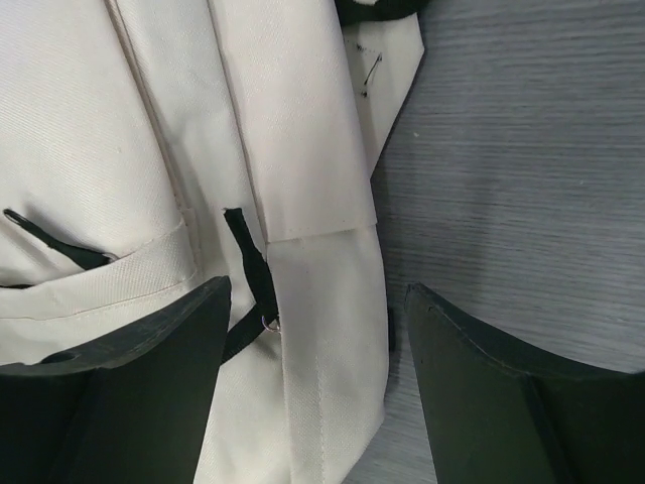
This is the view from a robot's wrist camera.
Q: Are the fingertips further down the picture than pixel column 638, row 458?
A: No.
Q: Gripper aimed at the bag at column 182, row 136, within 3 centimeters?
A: No
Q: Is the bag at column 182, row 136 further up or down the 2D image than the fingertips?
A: In the 2D image, the bag at column 182, row 136 appears further up.
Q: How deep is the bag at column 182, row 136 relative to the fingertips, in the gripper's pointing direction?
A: Close to 4.7 centimeters.
